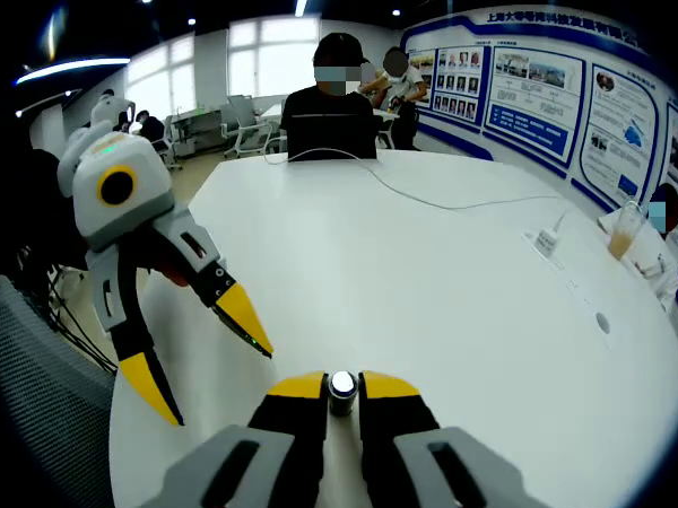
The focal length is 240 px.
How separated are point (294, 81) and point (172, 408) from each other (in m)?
4.722

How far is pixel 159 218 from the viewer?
0.423 feet

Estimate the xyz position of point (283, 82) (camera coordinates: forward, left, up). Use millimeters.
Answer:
(3425, 1031, 3120)

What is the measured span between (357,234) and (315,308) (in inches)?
5.05

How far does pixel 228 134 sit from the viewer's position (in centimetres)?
303.8

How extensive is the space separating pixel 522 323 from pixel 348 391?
21.0 cm

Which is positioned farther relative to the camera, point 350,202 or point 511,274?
point 350,202

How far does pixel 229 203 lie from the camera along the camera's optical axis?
37.7 centimetres

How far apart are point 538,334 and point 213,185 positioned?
1.982 ft

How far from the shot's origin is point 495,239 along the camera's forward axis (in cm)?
31.0

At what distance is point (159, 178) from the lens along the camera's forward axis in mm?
115

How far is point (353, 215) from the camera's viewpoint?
0.345 meters

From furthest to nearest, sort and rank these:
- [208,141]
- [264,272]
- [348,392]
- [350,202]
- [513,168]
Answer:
[208,141], [513,168], [350,202], [264,272], [348,392]

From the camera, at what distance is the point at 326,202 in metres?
0.375

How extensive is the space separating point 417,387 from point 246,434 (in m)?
0.142

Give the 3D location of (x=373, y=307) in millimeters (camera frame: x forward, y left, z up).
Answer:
(213, -32, -49)

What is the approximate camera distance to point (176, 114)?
10.140 ft

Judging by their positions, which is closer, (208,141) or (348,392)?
(348,392)

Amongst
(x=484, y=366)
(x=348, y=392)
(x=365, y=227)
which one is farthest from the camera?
(x=365, y=227)

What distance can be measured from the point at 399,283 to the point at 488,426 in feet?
0.539

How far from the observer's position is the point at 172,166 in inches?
124.63

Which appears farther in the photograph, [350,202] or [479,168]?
[479,168]

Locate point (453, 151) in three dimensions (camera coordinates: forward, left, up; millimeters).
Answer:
(2823, -1586, 1439)
